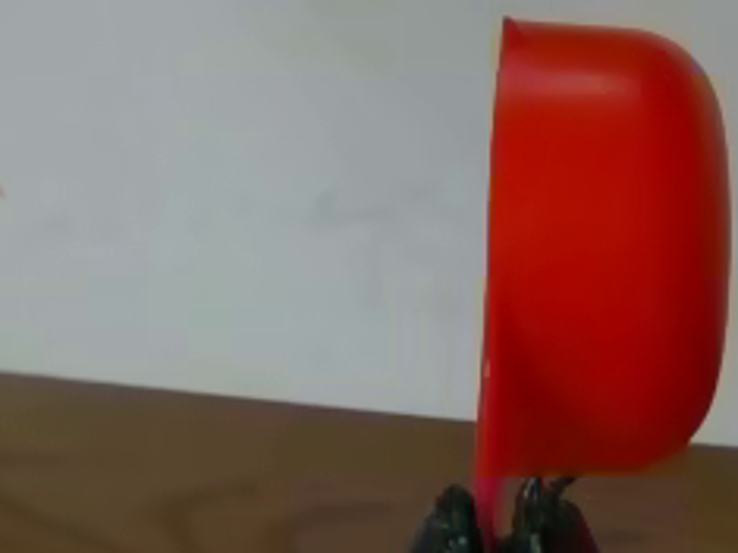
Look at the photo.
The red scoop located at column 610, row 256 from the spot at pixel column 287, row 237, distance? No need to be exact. About 20 inches.
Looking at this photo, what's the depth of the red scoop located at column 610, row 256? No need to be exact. It's 4 inches away.
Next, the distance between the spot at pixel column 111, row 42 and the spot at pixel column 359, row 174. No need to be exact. Looks like 7 inches.
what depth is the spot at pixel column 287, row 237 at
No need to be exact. Roughly 23 inches.
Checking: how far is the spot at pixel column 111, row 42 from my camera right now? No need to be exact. 23 inches, roughly.
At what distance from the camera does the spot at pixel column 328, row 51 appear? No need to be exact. 20 inches from the camera.
